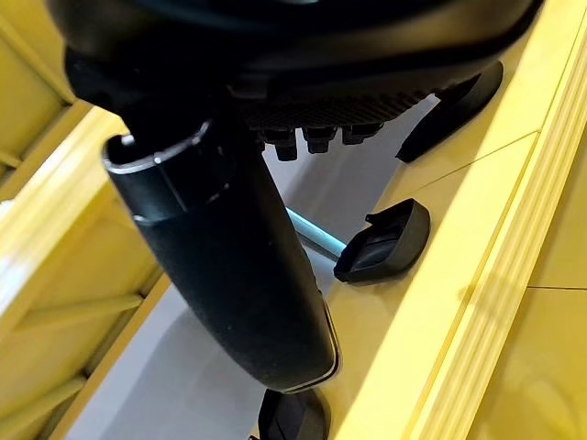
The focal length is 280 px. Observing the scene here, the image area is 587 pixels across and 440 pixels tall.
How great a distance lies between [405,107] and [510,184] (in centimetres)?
36.2

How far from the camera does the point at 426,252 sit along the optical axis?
1.369 ft

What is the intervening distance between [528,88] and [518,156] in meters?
0.18

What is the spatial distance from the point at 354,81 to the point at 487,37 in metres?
0.03

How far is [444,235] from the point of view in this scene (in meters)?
0.40

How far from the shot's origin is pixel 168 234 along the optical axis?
0.06m

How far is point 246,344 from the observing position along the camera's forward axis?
0.07 meters

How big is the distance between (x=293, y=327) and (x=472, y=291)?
29.9cm

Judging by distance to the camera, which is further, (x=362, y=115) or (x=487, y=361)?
(x=487, y=361)

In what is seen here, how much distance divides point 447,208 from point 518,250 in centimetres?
15.1

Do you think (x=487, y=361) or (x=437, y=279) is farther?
(x=437, y=279)

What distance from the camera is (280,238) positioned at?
6.3cm

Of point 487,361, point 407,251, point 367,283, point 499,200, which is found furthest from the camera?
point 367,283

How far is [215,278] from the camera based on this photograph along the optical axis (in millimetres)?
60

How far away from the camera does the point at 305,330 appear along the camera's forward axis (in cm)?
7.2

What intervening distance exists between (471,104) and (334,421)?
0.62m

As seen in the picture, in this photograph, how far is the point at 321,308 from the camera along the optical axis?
7.8cm

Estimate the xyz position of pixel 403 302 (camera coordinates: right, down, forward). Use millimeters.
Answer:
(158, 105, 394)

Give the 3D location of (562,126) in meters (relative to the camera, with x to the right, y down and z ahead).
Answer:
(0.351, -0.134, 0.353)

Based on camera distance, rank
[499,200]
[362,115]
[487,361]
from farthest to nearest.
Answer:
1. [499,200]
2. [487,361]
3. [362,115]

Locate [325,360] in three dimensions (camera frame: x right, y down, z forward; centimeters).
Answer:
(0.9, 3.8, 8.0)

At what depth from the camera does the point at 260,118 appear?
0.07 metres

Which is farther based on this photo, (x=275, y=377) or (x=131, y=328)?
(x=131, y=328)
